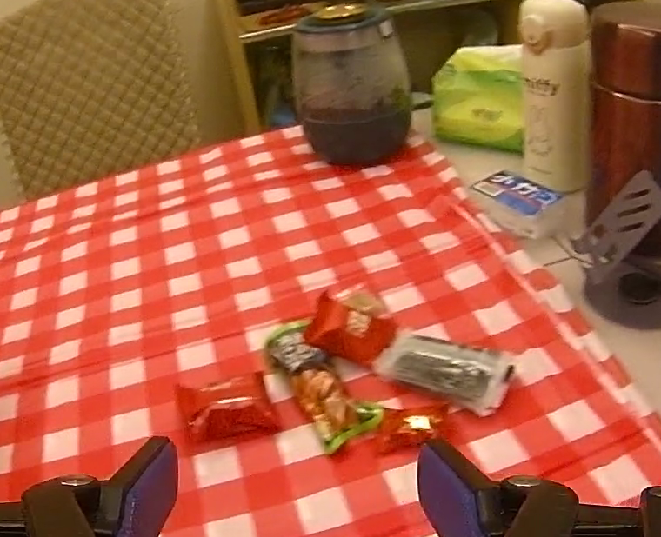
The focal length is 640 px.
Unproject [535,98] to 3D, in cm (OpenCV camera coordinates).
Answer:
(19.3, -16.0, 57.6)

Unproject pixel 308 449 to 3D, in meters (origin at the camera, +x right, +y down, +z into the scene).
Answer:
(-0.014, 0.115, 0.401)

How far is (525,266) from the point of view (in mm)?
518

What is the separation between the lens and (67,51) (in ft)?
4.027

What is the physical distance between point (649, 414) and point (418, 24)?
137.4 cm

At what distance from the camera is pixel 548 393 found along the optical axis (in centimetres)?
40.7

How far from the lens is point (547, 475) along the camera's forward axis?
0.354 meters

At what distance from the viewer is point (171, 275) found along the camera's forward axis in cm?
59.2

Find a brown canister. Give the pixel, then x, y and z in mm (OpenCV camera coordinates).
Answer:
(651, 111), at (248, -122, 448)

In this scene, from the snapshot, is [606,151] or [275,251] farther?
[275,251]

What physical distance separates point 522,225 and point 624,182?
98mm

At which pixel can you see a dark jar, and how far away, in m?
(351, 85), 0.664 m

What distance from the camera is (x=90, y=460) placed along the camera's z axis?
1.359ft

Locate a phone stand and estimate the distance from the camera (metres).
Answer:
(637, 206), 0.435 metres

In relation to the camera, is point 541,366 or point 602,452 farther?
point 541,366

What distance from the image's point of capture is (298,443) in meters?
0.406

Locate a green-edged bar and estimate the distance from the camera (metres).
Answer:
(321, 389), 0.410 metres

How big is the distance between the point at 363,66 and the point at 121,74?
0.804 m

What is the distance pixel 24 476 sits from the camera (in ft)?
1.332

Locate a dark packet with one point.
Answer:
[443,367]

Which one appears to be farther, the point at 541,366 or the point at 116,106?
the point at 116,106

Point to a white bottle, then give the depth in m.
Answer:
(551, 85), 0.557 m

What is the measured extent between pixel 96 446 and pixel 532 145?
0.474 metres
